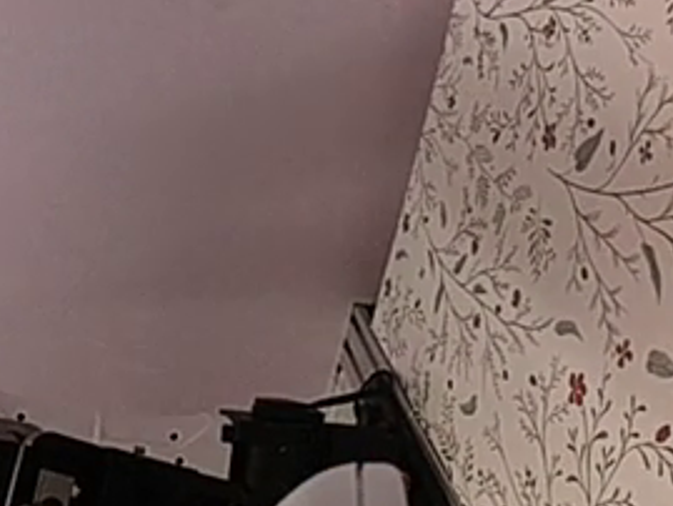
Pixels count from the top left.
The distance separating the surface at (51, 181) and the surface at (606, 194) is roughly 20 in.
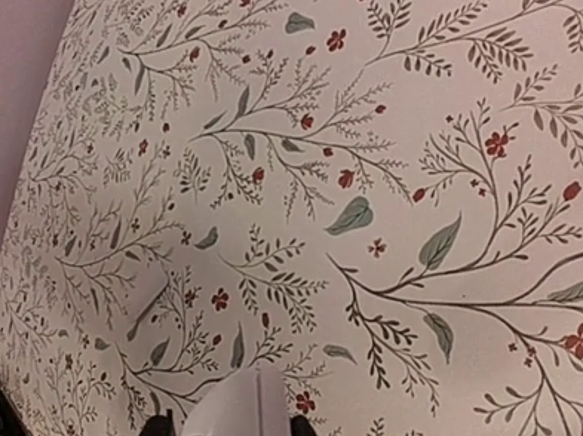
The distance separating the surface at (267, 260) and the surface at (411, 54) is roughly 6 in.
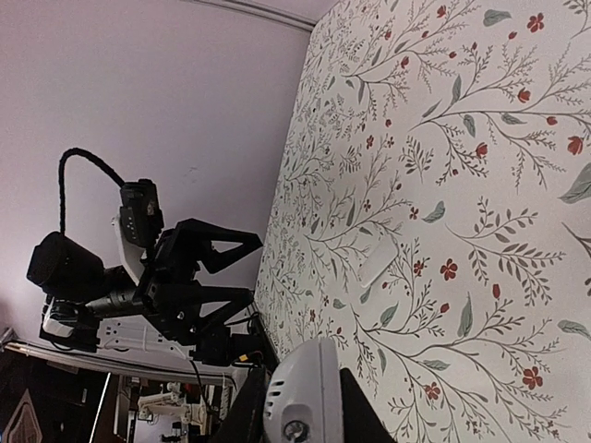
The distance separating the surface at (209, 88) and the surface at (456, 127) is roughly 25 in.
